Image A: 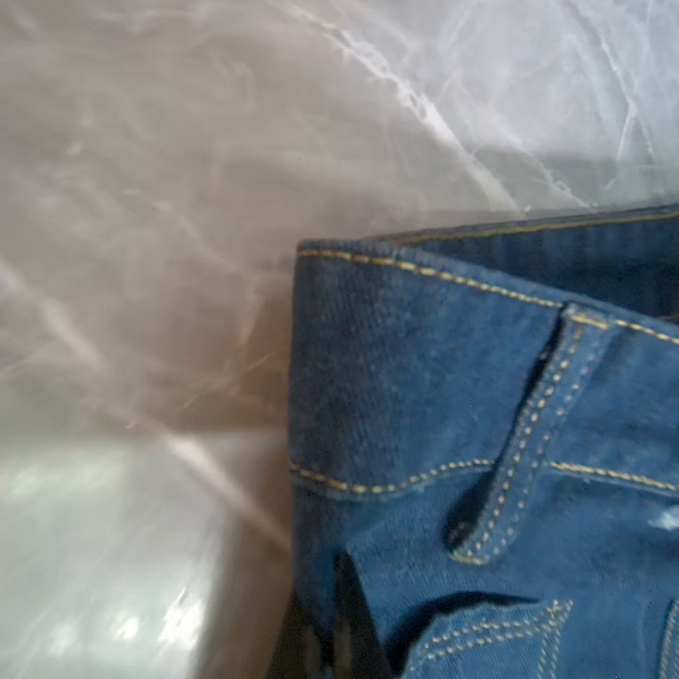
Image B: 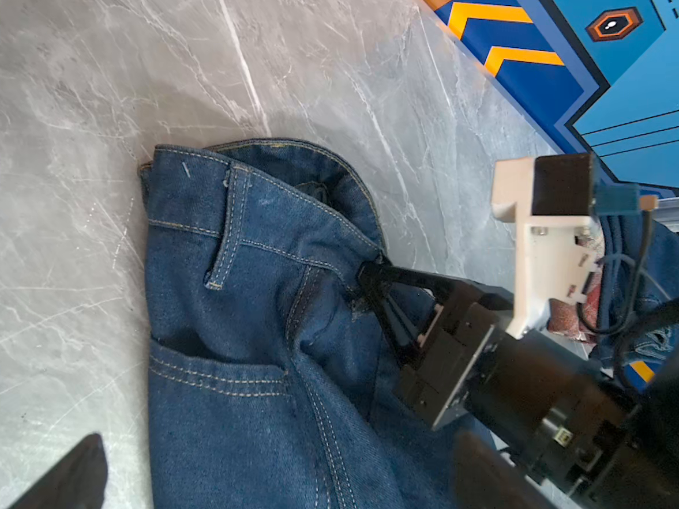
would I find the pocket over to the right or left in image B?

left

